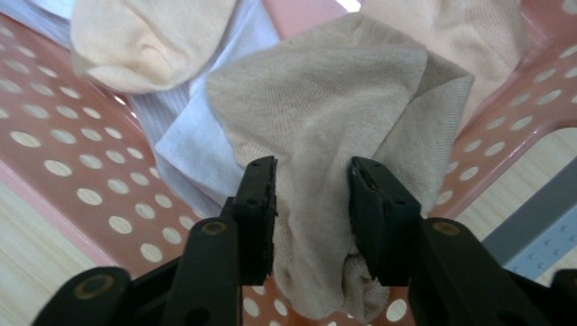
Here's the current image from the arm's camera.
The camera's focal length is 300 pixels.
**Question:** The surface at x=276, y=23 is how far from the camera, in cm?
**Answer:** The surface at x=276, y=23 sits about 16.1 cm away.

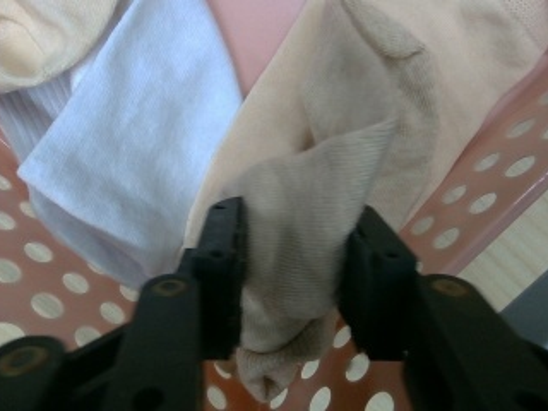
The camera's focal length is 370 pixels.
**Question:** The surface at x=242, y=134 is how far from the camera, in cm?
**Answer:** The surface at x=242, y=134 sits about 13.8 cm away.

